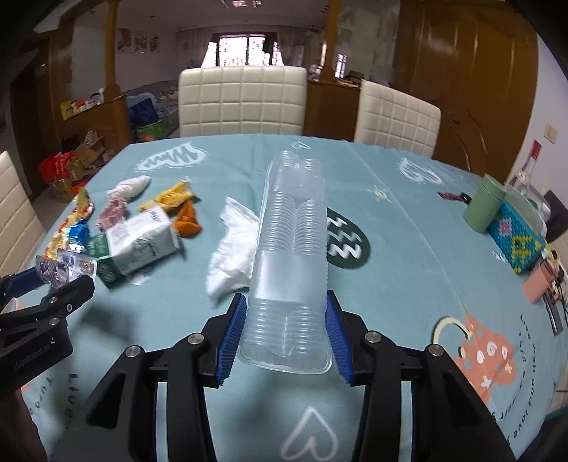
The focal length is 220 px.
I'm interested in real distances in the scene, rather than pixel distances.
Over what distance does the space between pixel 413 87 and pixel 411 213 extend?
195.2cm

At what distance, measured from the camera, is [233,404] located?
0.129 meters

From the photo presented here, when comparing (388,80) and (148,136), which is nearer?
(388,80)

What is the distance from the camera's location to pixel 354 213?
31.1 centimetres

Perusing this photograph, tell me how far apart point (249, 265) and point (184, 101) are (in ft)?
2.049

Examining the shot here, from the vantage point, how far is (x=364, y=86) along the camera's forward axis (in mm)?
580

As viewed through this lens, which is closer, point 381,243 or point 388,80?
point 381,243

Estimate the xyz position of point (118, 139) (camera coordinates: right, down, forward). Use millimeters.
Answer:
(-1668, -1028, 1558)

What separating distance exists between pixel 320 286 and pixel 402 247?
0.674 feet

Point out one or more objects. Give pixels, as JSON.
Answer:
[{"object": "clear plastic tray", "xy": [291, 256]}]

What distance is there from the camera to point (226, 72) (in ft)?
1.639

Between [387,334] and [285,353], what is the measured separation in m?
0.131

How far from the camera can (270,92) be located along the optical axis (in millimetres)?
551

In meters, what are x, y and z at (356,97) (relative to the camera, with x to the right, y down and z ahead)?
(0.654, -1.298, 1.581)

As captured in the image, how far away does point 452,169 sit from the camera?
0.587 metres

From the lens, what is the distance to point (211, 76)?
49.7 cm

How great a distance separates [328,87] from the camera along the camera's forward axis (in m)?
1.529

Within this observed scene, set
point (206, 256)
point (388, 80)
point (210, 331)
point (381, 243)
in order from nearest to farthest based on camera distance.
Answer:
point (210, 331) → point (206, 256) → point (381, 243) → point (388, 80)
